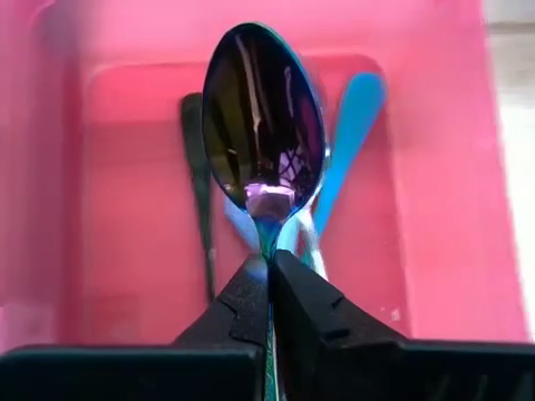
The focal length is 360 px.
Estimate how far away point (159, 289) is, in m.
0.184
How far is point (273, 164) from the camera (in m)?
0.105
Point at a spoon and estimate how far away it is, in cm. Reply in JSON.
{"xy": [262, 116], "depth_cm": 10.6}
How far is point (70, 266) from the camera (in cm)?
18.2
